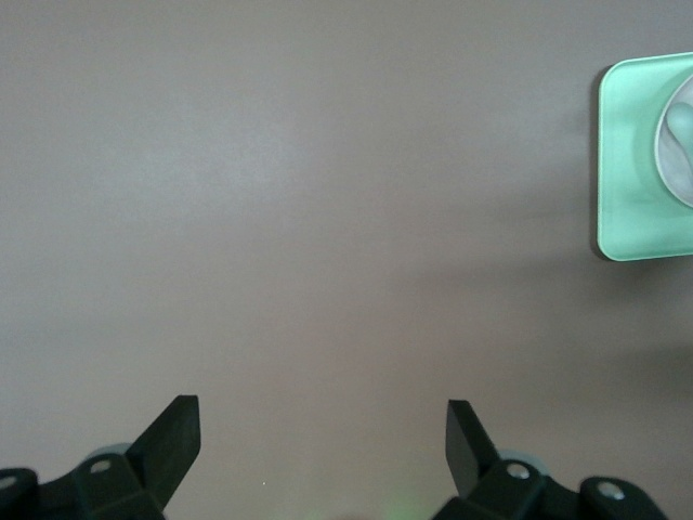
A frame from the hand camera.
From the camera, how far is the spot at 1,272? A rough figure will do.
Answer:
24 inches
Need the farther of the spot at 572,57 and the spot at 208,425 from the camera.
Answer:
the spot at 208,425
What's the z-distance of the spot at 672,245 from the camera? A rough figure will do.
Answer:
23 inches
